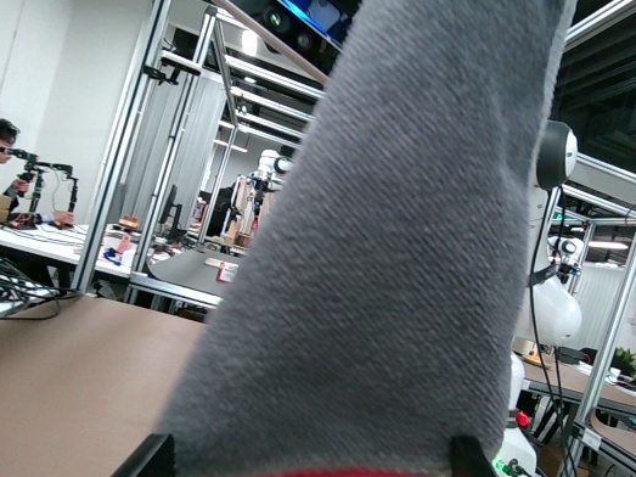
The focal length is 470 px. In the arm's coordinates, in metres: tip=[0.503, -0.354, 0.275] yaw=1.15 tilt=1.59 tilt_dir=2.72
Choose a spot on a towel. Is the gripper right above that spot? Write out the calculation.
Towel: at (354, 352)
Spot straight below the gripper: below the picture
Offset right in the picture ≈ 0.002 m
Offset up in the picture ≈ -0.022 m, ignoring height (the point only appears above the landing spot because of the viewpoint)
Picture right, in the arm's axes = (cos(yaw), sin(yaw)) = (cos(1.15), sin(1.15)) = (0.408, 0.913)
Picture up, in the arm's axes = (-sin(yaw), cos(yaw)) = (-0.913, 0.408)
Move = offset right · picture right + offset up · picture up = 0.002 · (0.408, 0.913) + (-0.022) · (-0.913, 0.408) = (0.021, -0.007) m
New position = tip + move = (0.503, -0.354) + (0.021, -0.007) = (0.524, -0.361) m
Length of the move = √(0.021² + (-0.007)²) = 0.022 m
Lined up (within 0.02 m)? 0.022 ≥ 0.02, so no
